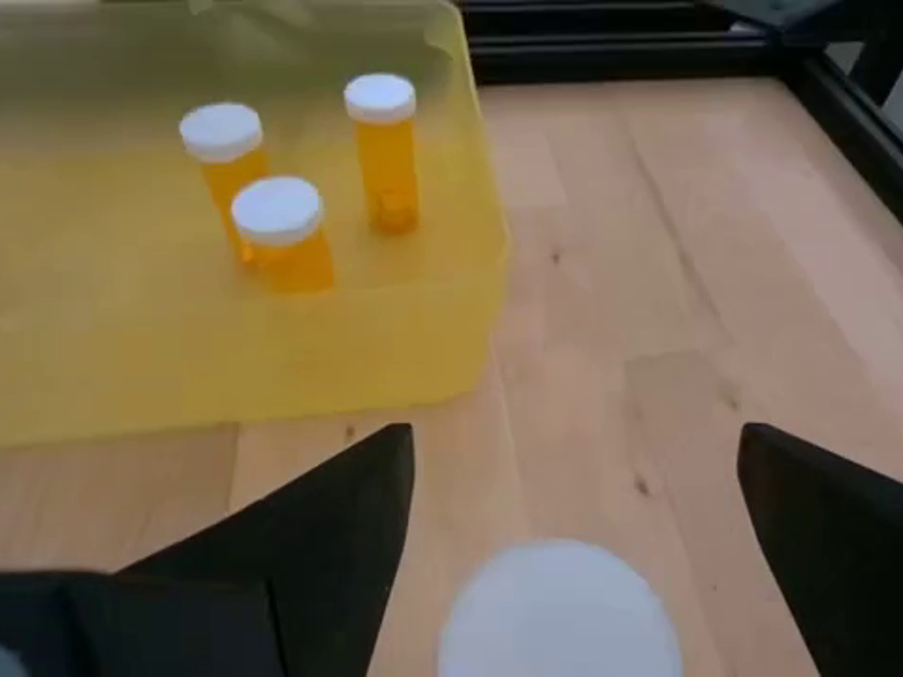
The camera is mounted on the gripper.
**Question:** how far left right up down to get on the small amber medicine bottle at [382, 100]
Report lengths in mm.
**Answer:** left: 61, up: 59

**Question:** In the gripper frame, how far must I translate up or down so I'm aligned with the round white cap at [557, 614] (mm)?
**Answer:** down: 32

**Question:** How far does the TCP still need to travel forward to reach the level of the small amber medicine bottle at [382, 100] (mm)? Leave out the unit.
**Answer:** 148

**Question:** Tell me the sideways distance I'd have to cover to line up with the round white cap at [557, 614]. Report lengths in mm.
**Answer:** left: 3

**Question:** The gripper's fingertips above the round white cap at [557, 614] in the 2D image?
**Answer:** yes

